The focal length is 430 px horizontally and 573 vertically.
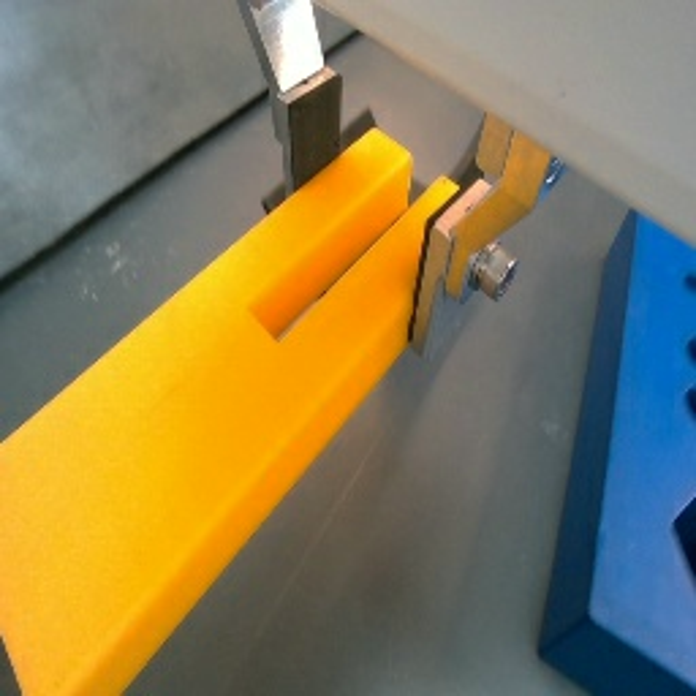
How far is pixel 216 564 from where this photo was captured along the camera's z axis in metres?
0.094

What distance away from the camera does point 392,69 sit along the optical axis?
1.493ft

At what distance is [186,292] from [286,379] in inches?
1.39

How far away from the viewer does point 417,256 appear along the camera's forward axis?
12.9cm

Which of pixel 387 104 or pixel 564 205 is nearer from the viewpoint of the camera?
pixel 564 205

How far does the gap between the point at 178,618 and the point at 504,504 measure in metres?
0.178

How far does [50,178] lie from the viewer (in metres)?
0.303

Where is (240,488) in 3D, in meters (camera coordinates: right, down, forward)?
(-0.022, 0.022, 0.093)

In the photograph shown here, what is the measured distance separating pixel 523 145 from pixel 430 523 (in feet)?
0.525

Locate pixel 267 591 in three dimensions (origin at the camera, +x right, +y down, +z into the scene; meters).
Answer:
(-0.034, 0.084, 0.198)

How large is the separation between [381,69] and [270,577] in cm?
40.6

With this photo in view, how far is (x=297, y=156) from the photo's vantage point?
0.447 ft

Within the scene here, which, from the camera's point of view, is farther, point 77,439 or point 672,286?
point 672,286

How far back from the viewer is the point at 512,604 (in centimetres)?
19.7

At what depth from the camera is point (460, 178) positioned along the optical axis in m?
0.262

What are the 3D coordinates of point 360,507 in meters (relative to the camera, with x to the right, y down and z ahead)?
(0.010, 0.060, 0.219)

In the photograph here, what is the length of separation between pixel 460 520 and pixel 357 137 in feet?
0.737

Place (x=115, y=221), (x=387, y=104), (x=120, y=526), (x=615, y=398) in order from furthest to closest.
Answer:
(x=387, y=104), (x=115, y=221), (x=615, y=398), (x=120, y=526)

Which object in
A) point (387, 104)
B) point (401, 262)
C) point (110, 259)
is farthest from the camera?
point (387, 104)

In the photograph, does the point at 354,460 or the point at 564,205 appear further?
the point at 564,205

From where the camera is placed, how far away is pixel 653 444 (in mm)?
181

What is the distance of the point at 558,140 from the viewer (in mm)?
56

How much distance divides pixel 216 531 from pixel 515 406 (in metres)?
0.206
